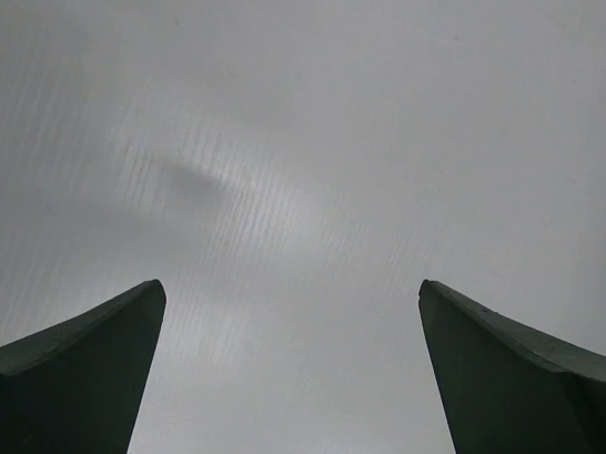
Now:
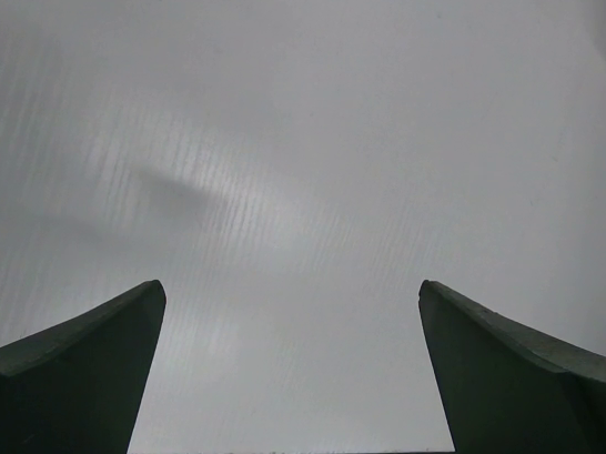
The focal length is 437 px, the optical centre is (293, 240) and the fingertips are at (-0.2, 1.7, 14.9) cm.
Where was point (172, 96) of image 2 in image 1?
[195, 89]
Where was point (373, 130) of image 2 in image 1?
[390, 135]
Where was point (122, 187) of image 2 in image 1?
[143, 175]
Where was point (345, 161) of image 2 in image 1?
[361, 163]
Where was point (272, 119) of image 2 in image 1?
[291, 116]
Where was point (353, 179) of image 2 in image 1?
[368, 181]
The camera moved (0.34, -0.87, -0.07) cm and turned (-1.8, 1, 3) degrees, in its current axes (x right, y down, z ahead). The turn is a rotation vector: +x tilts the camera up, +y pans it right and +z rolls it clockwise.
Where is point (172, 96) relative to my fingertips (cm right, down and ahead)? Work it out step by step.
Match in image 1: (195, 89)
Lens distortion: small
Without the rotation = (195, 89) rotated by (1.8, -1, -3) degrees = (178, 78)
Shift in y = 78 - 96 = -18 px
Pixels from centre = 78 - 240 = -162 px
Depth = (focal length · move down - pixels from centre · move ahead) / shift = (437 · (-0.87) - (-162) · (-0.07)) / (-18) = (-380.19 - 11.34) / (-18) = -391.53 / (-18) = 21.8 cm
Right of the camera = (x - centre x) · depth / focal length = (172 - 293) · 21.8 / 437 = -6.0 cm
Down from the camera = (y - centre y) · depth / focal length = (96 - 240) · 21.8 / 437 = -7.2 cm
Offset = (right, down, depth) - fingertips = (-6.0, -7.2, 21.8) - (-0.2, 1.7, 14.9) = (-5.8, -8.9, 6.9) cm
Between the fingers? no
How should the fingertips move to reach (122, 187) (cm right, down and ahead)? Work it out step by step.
Match in image 1: (143, 175)
Lens distortion: small
Without the rotation = (143, 175) rotated by (1.8, -1, -3) degrees = (130, 169)
Shift in y = 169 - 187 = -18 px
Pixels from centre = 169 - 240 = -71 px
Depth = (focal length · move down - pixels from centre · move ahead) / shift = (437 · (-0.87) - (-71) · (-0.07)) / (-18) = (-380.19 - 4.97) / (-18) = -385.16 / (-18) = 21.4 cm
Right of the camera = (x - centre x) · depth / focal length = (122 - 293) · 21.4 / 437 = -8.4 cm
Down from the camera = (y - centre y) · depth / focal length = (187 - 240) · 21.4 / 437 = -2.6 cm
Offset = (right, down, depth) - fingertips = (-8.4, -2.6, 21.4) - (-0.2, 1.7, 14.9) = (-8.2, -4.3, 6.5) cm
Between the fingers? no
